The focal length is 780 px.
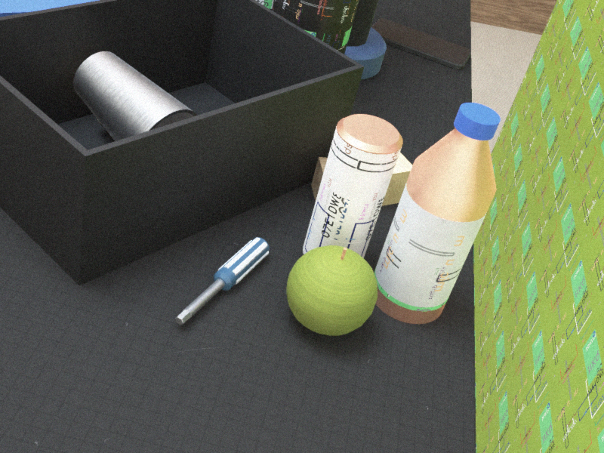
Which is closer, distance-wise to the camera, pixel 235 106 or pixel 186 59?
pixel 235 106

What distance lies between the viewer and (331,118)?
727mm

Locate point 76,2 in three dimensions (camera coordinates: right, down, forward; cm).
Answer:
(-22.8, -22.7, 78.6)

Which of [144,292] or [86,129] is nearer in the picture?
[144,292]

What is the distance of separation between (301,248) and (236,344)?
5.29 inches

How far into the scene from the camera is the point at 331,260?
57.7 centimetres

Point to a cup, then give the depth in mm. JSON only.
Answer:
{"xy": [124, 97], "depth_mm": 626}

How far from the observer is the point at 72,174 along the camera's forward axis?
54.0 centimetres

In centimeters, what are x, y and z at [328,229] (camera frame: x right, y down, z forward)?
(2.1, 0.3, 63.3)

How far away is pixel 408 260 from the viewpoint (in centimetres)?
60.3

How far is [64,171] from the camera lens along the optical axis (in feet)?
1.792

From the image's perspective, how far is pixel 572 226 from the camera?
1.313 m

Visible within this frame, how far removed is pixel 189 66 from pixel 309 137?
19.8cm

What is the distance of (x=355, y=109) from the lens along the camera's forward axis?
0.902 metres

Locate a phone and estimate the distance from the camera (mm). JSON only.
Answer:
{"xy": [422, 44], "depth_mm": 1071}

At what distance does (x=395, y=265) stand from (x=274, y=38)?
29.0 centimetres

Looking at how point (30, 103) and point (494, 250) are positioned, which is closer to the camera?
point (30, 103)

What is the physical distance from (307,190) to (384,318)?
17.4 centimetres

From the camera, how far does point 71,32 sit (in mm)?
699
